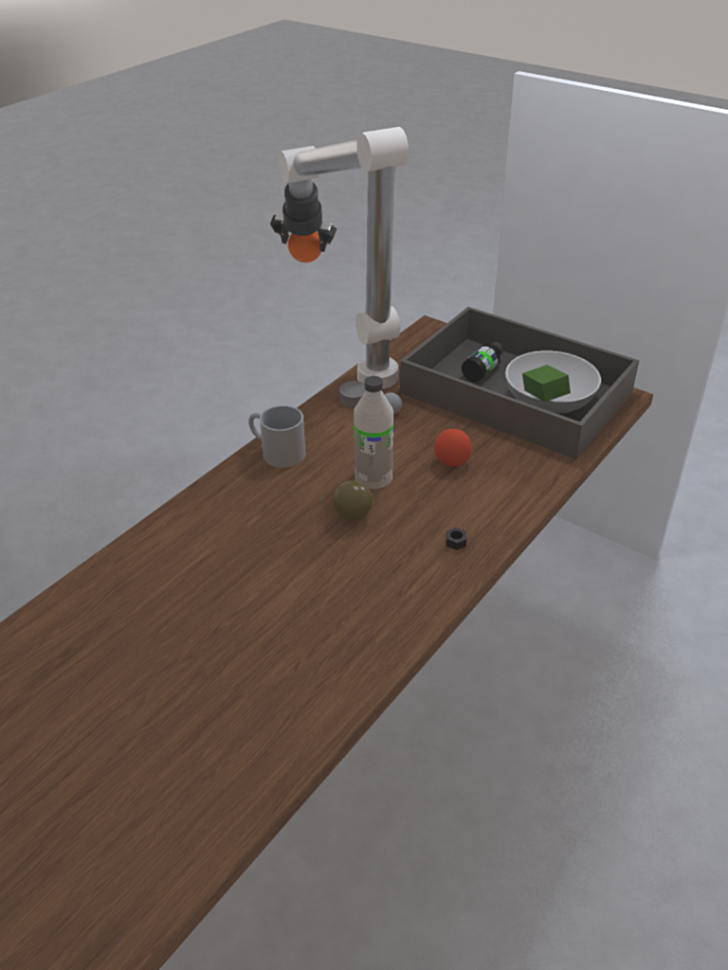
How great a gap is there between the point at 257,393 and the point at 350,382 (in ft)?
4.443

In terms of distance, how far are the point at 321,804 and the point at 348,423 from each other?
812mm

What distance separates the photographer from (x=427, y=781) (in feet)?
6.437

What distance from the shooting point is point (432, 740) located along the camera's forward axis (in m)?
2.043

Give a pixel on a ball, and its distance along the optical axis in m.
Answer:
(353,500), 1.482 m

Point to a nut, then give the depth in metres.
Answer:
(458, 541), 1.461 metres

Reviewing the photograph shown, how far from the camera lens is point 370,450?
5.044 feet

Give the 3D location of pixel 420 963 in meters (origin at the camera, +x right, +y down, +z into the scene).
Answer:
(0.103, 0.876, 1.674)

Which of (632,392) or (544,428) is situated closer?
(544,428)

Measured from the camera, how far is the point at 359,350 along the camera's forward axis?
332.6 centimetres

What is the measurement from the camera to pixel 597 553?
8.194 ft

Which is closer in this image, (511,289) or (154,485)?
(511,289)

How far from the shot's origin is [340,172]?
15.262ft

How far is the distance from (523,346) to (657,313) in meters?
0.408

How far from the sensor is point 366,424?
4.941ft

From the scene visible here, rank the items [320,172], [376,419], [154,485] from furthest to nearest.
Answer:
[154,485] → [320,172] → [376,419]

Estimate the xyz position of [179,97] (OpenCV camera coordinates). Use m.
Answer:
(-1.136, -2.391, 5.637)

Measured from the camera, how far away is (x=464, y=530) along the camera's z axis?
1480 mm

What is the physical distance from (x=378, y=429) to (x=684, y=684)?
3.690 feet
